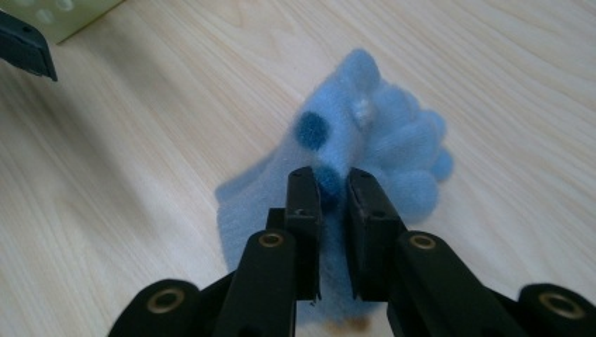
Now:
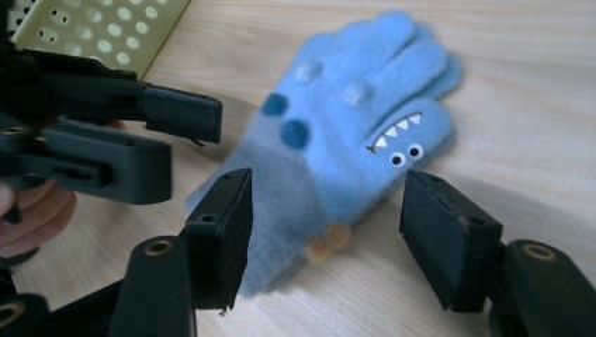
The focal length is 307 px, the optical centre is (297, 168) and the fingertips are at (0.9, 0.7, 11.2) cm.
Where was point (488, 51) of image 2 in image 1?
[470, 163]
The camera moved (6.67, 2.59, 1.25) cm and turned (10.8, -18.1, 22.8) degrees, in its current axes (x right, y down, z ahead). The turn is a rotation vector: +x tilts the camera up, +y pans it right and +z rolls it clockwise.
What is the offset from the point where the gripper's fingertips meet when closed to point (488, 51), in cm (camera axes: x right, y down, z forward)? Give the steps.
In image 1: (470, 163)
Lens distortion: small
Without the rotation = (470, 163) rotated by (-10.8, 18.1, -22.8) degrees = (618, 119)
Disparity in x = 618 - 488 = 130 px
Pixels from centre = 618 - 297 = 321 px
Depth = (focal length * move right - pixels from centre * move ahead) / disparity = (307 * 6.67 - 321 * 1.25) / 130 = (2047.69 - 401.25) / 130 = 1646.44 / 130 = 12.7 cm
Right of the camera = (x - centre x) * depth / focal length = (488 - 297) * 12.7 / 307 = 7.9 cm
Down from the camera = (y - centre y) * depth / focal length = (51 - 168) * 12.7 / 307 = -4.8 cm
Offset = (right, down, depth) - fingertips = (7.9, -4.8, 12.7) - (0.9, 0.7, 11.2) = (7.0, -5.5, 1.5) cm
Would the fingertips close on that exact spot? no
